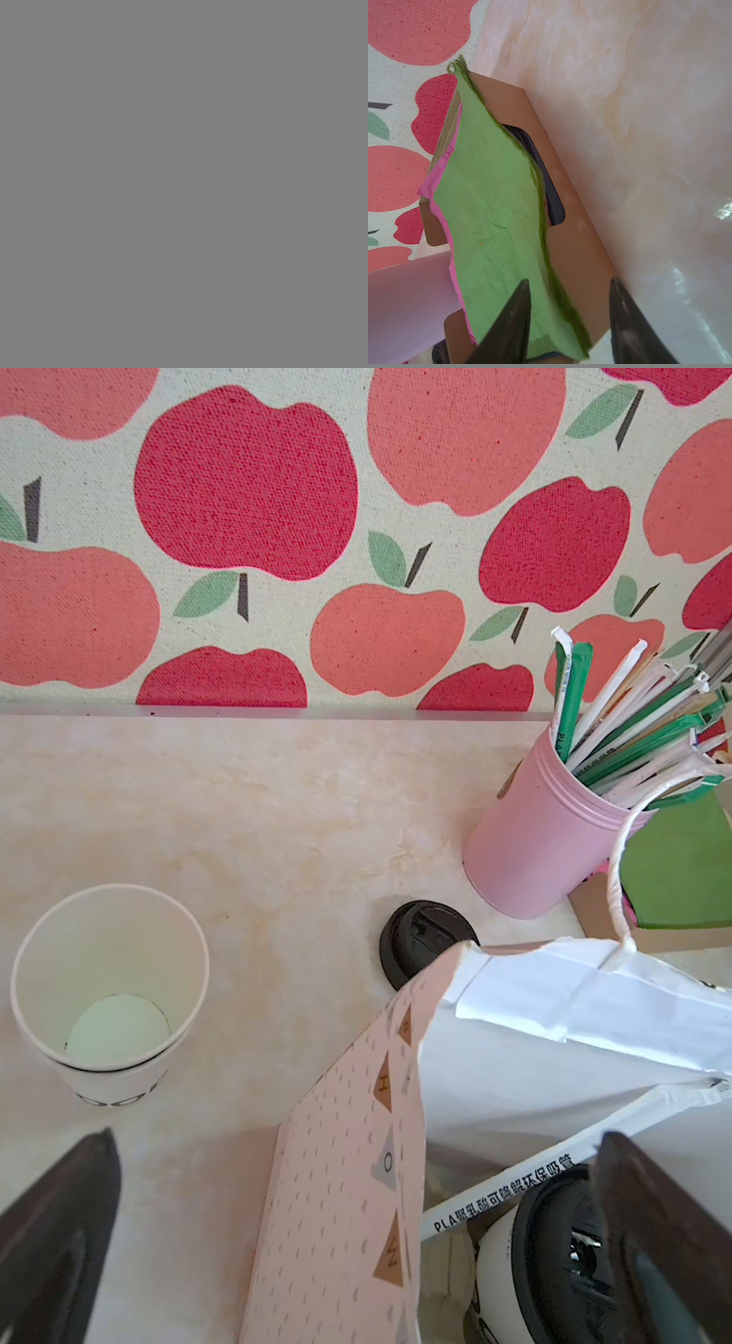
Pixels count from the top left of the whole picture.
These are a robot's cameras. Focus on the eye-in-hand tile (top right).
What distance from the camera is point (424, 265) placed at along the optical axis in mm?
284

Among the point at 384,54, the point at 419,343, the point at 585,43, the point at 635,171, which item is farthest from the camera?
the point at 384,54

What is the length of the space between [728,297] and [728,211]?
1.63 inches

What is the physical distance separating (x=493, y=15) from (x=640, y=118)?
8.99 inches

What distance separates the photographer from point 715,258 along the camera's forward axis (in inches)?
3.94

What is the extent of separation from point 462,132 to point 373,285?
19.5 cm

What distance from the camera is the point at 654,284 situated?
12.3 cm

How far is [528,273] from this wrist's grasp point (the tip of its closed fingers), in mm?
42

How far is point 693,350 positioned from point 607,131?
0.131 m

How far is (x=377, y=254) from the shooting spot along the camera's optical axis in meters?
0.586

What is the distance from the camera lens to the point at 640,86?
121mm

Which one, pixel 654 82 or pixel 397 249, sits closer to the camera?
pixel 654 82

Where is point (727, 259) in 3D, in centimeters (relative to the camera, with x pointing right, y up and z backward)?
(9.0, -3.6, -9.6)

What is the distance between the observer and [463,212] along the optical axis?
0.217m

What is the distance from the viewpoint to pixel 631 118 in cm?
12.6

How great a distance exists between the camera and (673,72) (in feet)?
0.351

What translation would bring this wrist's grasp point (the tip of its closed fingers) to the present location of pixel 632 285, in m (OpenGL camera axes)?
(0.046, -0.017, -0.037)

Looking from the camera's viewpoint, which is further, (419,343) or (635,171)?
(419,343)

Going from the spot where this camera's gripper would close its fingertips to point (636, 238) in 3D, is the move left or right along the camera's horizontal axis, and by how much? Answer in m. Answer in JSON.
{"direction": "right", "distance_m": 0.047}

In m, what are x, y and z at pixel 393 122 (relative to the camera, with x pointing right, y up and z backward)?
(-0.250, 0.091, -0.348)

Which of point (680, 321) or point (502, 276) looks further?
point (502, 276)

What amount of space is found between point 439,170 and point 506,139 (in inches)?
6.18

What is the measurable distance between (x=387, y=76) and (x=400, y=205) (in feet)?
0.921

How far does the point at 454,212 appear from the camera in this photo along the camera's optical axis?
9.31 inches

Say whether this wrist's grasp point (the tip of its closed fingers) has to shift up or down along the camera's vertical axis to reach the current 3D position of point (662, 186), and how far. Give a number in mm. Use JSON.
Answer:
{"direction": "up", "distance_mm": 45}

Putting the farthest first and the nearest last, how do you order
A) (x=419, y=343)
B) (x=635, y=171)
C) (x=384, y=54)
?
(x=384, y=54)
(x=419, y=343)
(x=635, y=171)

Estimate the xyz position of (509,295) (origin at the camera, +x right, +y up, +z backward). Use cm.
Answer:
(-3.1, -8.1, -16.4)
